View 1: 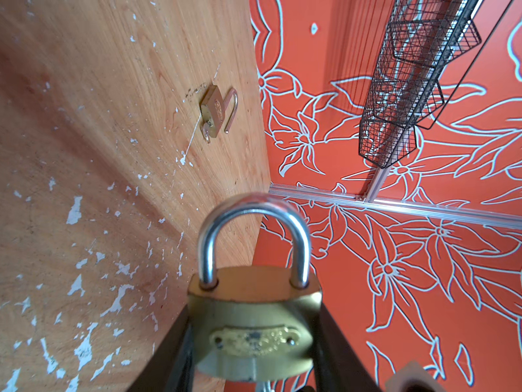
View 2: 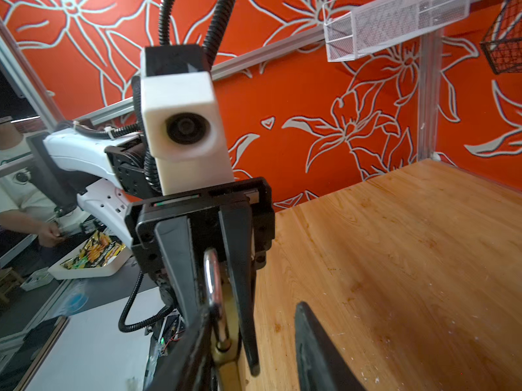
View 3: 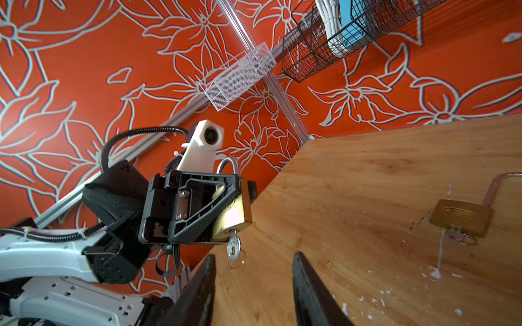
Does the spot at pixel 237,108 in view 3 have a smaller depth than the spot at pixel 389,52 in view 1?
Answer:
no
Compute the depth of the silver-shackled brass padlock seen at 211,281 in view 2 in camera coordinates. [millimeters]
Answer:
102
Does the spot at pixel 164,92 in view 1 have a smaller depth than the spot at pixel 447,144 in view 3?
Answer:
yes
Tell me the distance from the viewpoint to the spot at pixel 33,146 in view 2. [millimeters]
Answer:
324
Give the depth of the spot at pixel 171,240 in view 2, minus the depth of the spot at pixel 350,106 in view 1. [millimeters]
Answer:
-478
